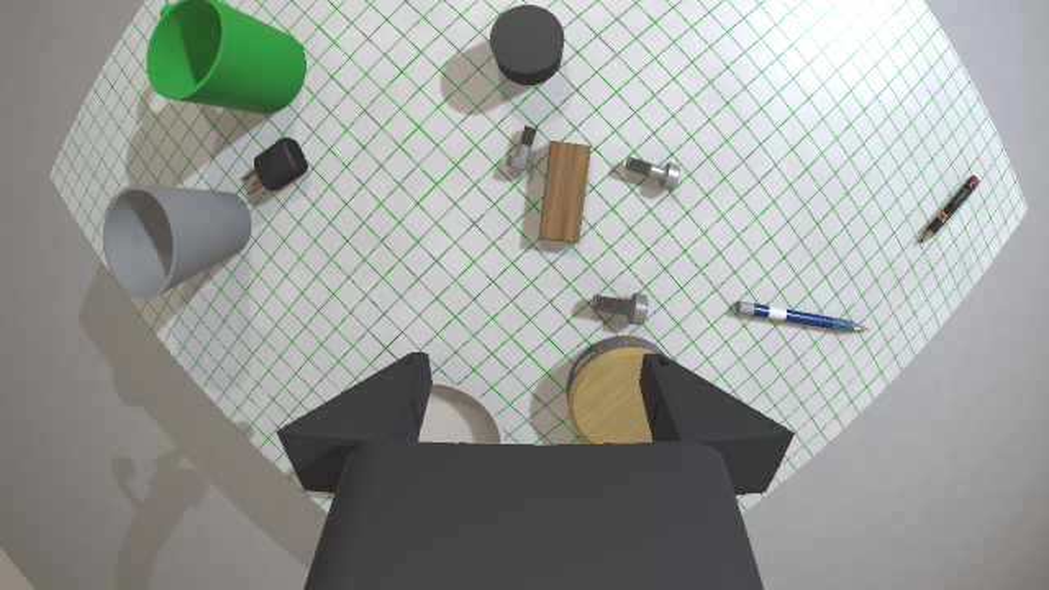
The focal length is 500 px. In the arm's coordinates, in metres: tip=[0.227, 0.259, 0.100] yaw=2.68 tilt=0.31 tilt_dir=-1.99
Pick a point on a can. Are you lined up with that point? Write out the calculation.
Can: at (610, 392)
Spot straight below the gripper: (539, 266)
Gap right in the picture ~ 0.050 m
Gap up in the picture ~ -0.083 m
Picture right, in the arm's axes = (cos(yaw), sin(yaw)) = (cos(2.68), sin(2.68)) = (-0.895, 0.445)
Picture up, in the arm's axes = (-sin(yaw), cos(yaw)) = (-0.445, -0.895)
Move = gap right * picture right + gap up * picture up = 0.050 * (-0.895, 0.445) + (-0.083) * (-0.445, -0.895) = (-0.008, 0.097) m
Goal = tip + move = (0.227, 0.259) + (-0.008, 0.097) = (0.219, 0.356) m
Distance to move = sqrt((-0.008)**2 + 0.097**2) = 0.097 m
Lined up (within 0.02 m)? 0.097 >= 0.02, so no
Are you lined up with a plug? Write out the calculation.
Plug: at (277, 166)
Spot straight below the gripper: (539, 266)
Gap right in the picture ~ -0.189 m
Gap up in the picture ~ 0.080 m
Picture right, in the arm's axes = (cos(yaw), sin(yaw)) = (cos(2.68), sin(2.68)) = (-0.895, 0.445)
Picture up, in the arm's axes = (-sin(yaw), cos(yaw)) = (-0.445, -0.895)
Move = gap right * picture right + gap up * picture up = -0.189 * (-0.895, 0.445) + 0.080 * (-0.445, -0.895) = (0.134, -0.156) m
Goal = tip + move = (0.227, 0.259) + (0.134, -0.156) = (0.361, 0.103) m
Distance to move = sqrt(0.134**2 + (-0.156)**2) = 0.206 m
Lined up (within 0.02 m)? 0.206 >= 0.02, so no
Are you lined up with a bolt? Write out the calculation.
Bolt: at (623, 307)
Spot straight below the gripper: (539, 266)
Gap right in the picture ~ 0.059 m
Gap up in the picture ~ -0.025 m
Picture right, in the arm's axes = (cos(yaw), sin(yaw)) = (cos(2.68), sin(2.68)) = (-0.895, 0.445)
Picture up, in the arm's axes = (-sin(yaw), cos(yaw)) = (-0.445, -0.895)
Move = gap right * picture right + gap up * picture up = 0.059 * (-0.895, 0.445) + (-0.025) * (-0.445, -0.895) = (-0.042, 0.049) m
Goal = tip + move = (0.227, 0.259) + (-0.042, 0.049) = (0.185, 0.308) m
Distance to move = sqrt((-0.042)**2 + 0.049**2) = 0.065 m
Lined up (within 0.02 m)? 0.065 >= 0.02, so no
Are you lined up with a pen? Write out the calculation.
Pen: at (797, 317)
Spot straight below the gripper: (539, 266)
Gap right in the picture ~ 0.203 m
Gap up in the picture ~ -0.036 m
Picture right, in the arm's axes = (cos(yaw), sin(yaw)) = (cos(2.68), sin(2.68)) = (-0.895, 0.445)
Picture up, in the arm's axes = (-sin(yaw), cos(yaw)) = (-0.445, -0.895)
Move = gap right * picture right + gap up * picture up = 0.203 * (-0.895, 0.445) + (-0.036) * (-0.445, -0.895) = (-0.166, 0.123) m
Goal = tip + move = (0.227, 0.259) + (-0.166, 0.123) = (0.061, 0.382) m
Distance to move = sqrt((-0.166)**2 + 0.123**2) = 0.207 m
Lined up (within 0.02 m)? 0.207 >= 0.02, so no
